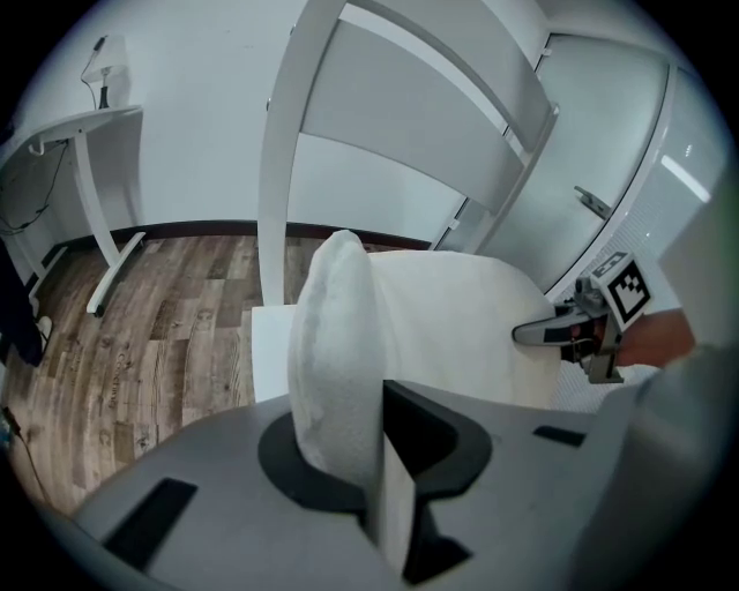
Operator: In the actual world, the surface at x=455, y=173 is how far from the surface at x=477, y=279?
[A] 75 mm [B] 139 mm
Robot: B
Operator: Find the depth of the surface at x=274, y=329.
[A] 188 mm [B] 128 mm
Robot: A
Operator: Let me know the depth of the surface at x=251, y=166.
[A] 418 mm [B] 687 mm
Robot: B
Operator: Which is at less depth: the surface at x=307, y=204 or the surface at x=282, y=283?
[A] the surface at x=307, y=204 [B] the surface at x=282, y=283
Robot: B
